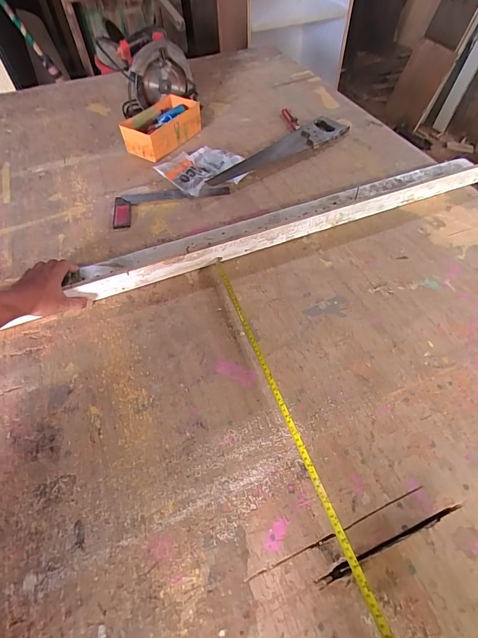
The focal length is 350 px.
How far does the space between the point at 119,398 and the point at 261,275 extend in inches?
14.93

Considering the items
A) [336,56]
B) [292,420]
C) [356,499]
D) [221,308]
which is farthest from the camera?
[336,56]

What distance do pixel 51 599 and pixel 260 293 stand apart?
1.883 feet

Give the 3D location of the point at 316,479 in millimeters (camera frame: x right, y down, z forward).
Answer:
(112, 233, 503)

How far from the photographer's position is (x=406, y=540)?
46.7 cm

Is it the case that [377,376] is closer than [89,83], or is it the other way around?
[377,376]

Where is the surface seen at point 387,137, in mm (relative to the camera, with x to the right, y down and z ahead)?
(470, -574, 1099)

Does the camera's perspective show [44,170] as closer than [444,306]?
No

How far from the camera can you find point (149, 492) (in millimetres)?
507

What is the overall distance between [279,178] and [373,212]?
0.938ft

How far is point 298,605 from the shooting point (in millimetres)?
429

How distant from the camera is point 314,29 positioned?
74.56 inches

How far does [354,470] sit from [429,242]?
22.13 inches

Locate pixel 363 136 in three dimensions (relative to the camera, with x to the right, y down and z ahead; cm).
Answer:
(39.8, -58.3, 111.2)

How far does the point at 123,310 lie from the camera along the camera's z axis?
2.339 feet

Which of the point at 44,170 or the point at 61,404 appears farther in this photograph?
the point at 44,170

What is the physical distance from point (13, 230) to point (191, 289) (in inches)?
20.31

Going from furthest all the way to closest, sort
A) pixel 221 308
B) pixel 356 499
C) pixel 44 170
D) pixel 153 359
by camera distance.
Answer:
pixel 44 170 > pixel 221 308 > pixel 153 359 > pixel 356 499

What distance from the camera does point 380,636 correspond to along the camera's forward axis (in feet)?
1.346

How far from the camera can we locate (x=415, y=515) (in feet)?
1.593

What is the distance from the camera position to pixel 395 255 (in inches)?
30.78

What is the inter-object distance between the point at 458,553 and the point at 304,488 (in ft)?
0.690

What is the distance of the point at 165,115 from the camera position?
1076mm
